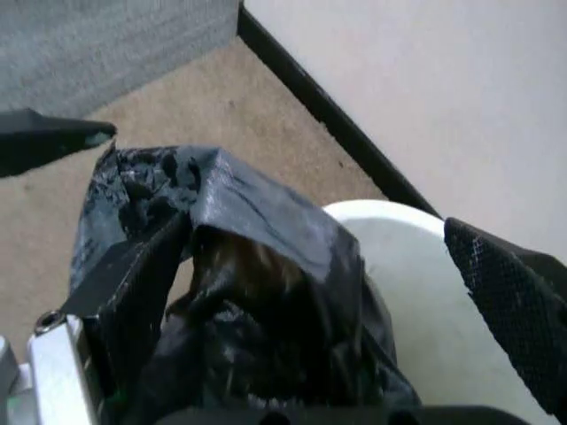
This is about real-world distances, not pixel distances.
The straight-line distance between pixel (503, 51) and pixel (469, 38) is 4.0 cm.
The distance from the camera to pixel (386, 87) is 47.5 cm.
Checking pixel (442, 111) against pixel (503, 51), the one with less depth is pixel (503, 51).
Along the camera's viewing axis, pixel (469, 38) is 36.7 cm out.
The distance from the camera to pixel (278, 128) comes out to 57.7 cm.
